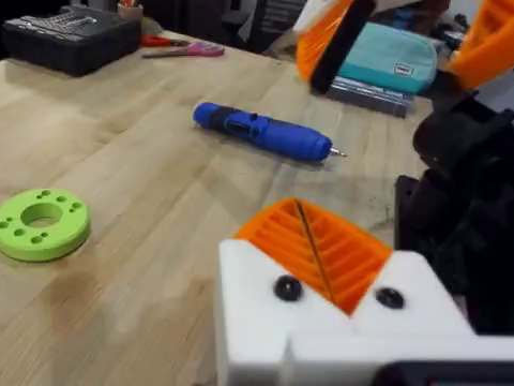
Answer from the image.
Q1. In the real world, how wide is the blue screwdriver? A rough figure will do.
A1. 0.05m

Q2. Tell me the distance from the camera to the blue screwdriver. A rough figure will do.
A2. 0.55m

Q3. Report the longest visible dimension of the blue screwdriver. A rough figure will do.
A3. 0.23m

